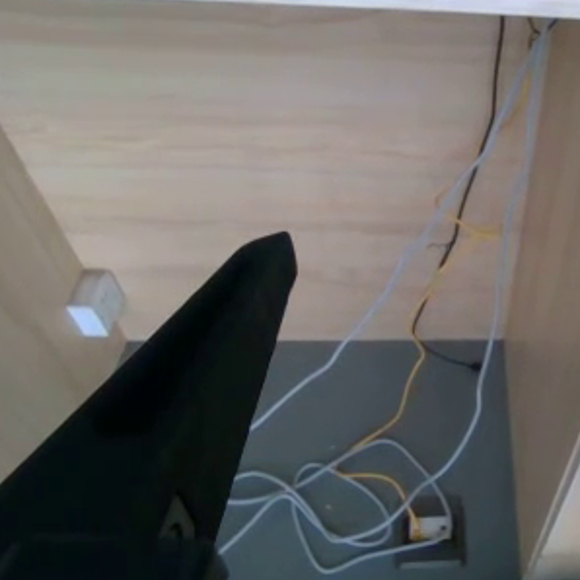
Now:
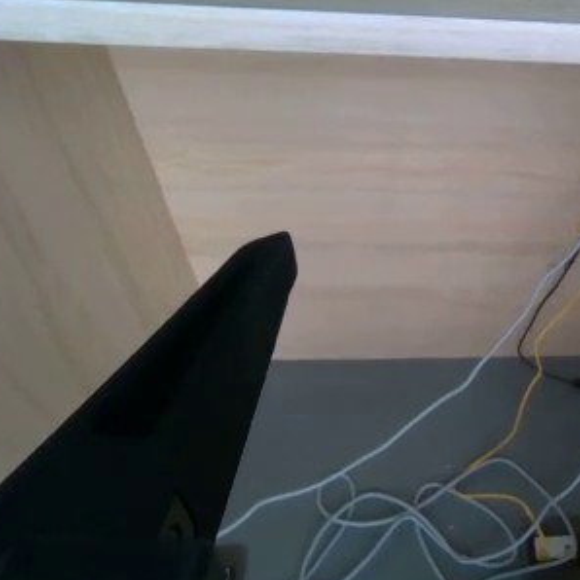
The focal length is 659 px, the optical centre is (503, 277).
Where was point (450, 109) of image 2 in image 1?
[297, 84]
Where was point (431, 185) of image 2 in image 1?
[294, 162]
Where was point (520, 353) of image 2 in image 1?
[415, 335]
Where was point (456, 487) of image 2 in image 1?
[337, 467]
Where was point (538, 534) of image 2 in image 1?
[409, 513]
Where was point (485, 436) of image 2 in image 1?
[374, 418]
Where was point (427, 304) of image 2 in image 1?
[315, 284]
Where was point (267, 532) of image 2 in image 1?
hidden
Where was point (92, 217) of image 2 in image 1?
out of view
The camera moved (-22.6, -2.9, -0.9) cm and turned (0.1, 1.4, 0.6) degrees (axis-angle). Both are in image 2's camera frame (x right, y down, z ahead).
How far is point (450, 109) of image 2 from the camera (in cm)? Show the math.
Same point in image 1: (297, 84)
Lens distortion: small
With the camera's turn undone = (297, 84) rotated by (-0.1, -1.4, -0.6) degrees = (277, 86)
Parallax in x = 277 - 450 = -173 px
Pixels from centre = 277 - 503 = -226 px
Depth = (focal length * move right - pixels from centre * move ahead) / parallax = (659 * (-22.6) - (-226) * (-0.9)) / (-173) = (-14893.4 - 203.4) / (-173) = -15096.8 / (-173) = 87.3 cm
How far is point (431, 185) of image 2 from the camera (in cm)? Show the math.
Same point in image 1: (294, 162)
Lens distortion: small
With the camera's turn undone = (294, 162) rotated by (-0.1, -1.4, -0.6) degrees = (275, 165)
Parallax in x = 275 - 431 = -156 px
Pixels from centre = 275 - 503 = -228 px
Depth = (focal length * move right - pixels from centre * move ahead) / parallax = (659 * (-22.6) - (-228) * (-0.9)) / (-156) = (-14893.4 - 205.2) / (-156) = -15098.6 / (-156) = 96.8 cm
